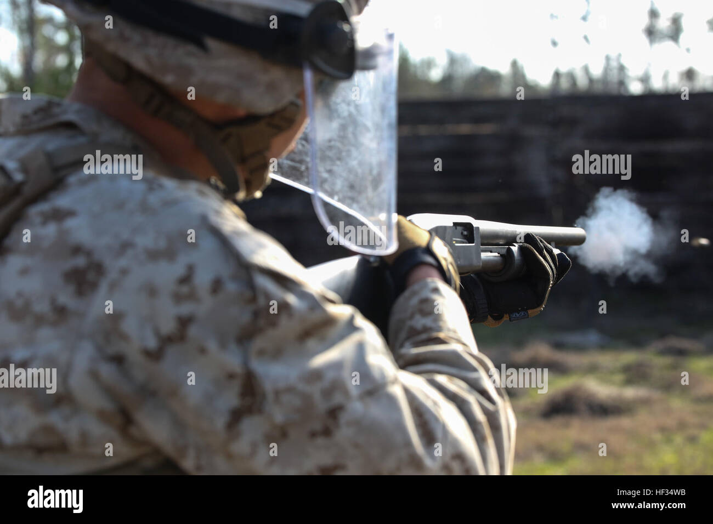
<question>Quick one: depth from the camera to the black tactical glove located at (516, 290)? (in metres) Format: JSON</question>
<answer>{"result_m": 1.34}</answer>
